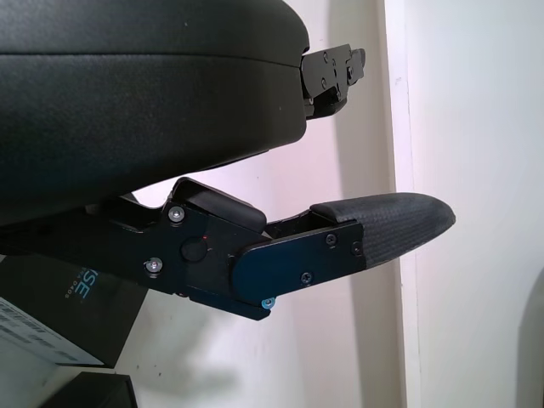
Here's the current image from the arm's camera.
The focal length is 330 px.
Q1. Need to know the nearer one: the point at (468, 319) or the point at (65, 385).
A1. Between the point at (468, 319) and the point at (65, 385), the lens is nearest to the point at (65, 385).

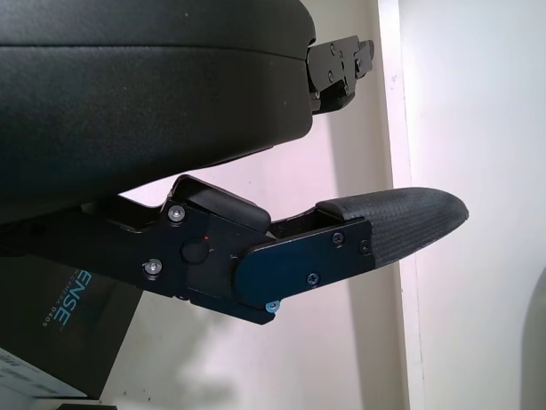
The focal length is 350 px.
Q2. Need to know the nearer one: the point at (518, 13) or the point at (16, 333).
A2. Between the point at (518, 13) and the point at (16, 333), the lens is nearest to the point at (16, 333).

